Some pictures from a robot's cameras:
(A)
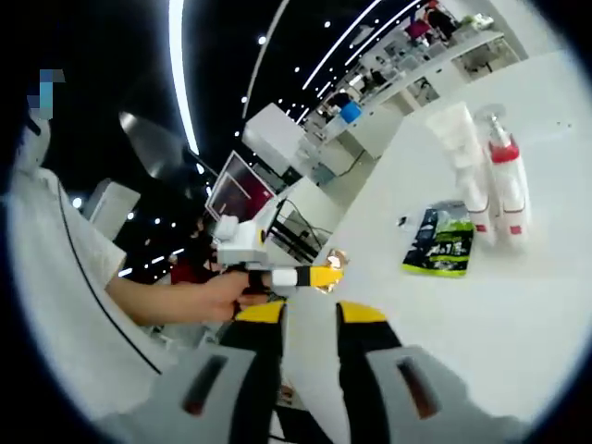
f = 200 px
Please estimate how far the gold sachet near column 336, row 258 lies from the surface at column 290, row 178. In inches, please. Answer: ~190.6in
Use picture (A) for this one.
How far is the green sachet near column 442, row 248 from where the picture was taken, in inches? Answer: ~9.6in
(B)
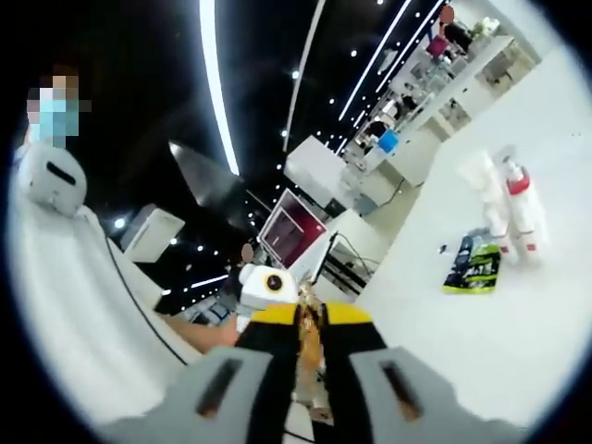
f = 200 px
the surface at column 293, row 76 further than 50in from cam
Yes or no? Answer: Yes
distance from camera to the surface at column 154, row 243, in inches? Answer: ~83.8in
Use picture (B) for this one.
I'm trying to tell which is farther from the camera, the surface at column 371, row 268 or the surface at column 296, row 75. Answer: The surface at column 296, row 75
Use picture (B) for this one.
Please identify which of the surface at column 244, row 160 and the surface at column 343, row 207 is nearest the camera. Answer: The surface at column 244, row 160
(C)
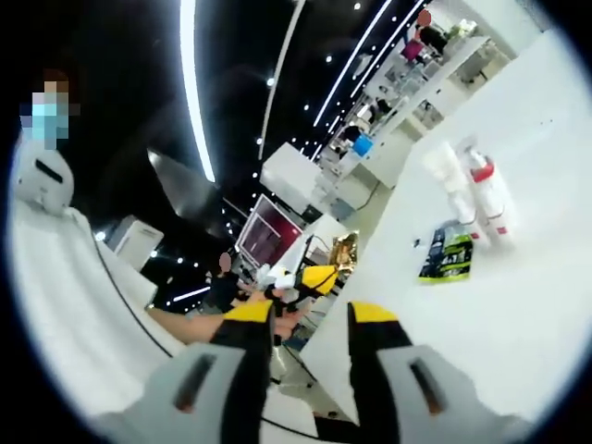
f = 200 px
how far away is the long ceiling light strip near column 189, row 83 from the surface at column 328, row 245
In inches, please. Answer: ~87.6in
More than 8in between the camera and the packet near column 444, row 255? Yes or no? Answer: Yes
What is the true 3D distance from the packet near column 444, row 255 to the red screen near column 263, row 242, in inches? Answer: ~27.9in
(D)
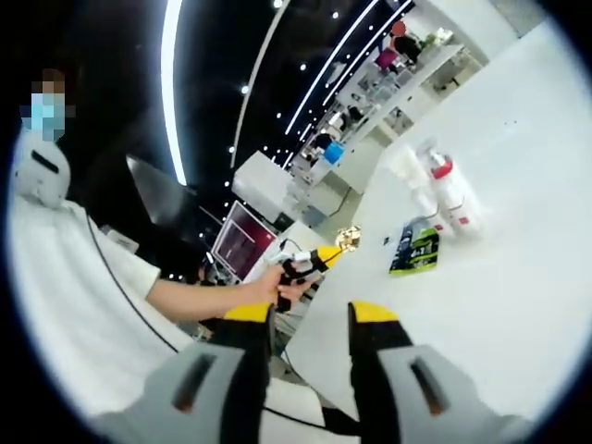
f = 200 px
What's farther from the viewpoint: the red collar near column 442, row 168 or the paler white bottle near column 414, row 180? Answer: The paler white bottle
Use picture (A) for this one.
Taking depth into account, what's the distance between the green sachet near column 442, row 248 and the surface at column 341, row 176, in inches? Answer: ~149.9in
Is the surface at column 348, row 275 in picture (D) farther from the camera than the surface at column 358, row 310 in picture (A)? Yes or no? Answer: Yes
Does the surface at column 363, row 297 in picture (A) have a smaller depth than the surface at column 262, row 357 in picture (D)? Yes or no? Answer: No
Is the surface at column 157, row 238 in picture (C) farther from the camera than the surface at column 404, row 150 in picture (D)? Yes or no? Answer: Yes
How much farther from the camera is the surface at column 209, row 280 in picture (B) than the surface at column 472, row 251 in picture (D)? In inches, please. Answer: 172.1in
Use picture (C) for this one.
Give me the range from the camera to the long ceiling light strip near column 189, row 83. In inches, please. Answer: ~47.6in
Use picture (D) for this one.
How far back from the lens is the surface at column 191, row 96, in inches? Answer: ~75.7in
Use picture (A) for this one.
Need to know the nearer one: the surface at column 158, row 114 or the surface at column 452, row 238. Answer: The surface at column 452, row 238
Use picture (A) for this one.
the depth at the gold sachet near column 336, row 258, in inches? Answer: ~10.6in
